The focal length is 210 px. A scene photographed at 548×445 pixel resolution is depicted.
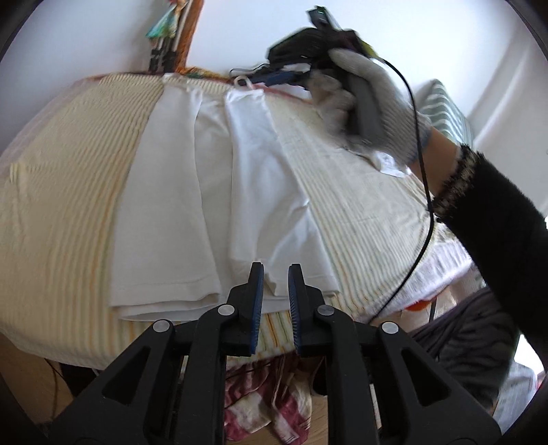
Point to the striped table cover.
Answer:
[61,205]

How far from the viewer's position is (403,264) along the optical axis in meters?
0.269

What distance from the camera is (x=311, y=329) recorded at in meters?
0.070

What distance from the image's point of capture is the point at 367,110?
17.2 centimetres

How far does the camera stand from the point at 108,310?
107 mm

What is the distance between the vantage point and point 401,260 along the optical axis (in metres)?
0.274

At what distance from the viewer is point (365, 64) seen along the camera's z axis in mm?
162

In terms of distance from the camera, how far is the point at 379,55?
0.516 metres

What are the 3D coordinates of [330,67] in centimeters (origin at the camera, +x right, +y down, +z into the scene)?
(6.5, -17.4, 19.3)

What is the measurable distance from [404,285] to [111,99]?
1.937 feet

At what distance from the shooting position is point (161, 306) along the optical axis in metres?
0.129

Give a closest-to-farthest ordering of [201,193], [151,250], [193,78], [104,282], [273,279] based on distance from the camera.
[104,282] < [151,250] < [273,279] < [201,193] < [193,78]

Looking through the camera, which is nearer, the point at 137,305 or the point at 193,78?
the point at 137,305

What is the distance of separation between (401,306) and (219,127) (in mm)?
370

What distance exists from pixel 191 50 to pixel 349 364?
2.242ft

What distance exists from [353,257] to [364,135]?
139 mm

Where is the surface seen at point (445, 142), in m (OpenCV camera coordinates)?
(0.184, -0.081, 0.160)

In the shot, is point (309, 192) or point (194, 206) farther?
point (309, 192)
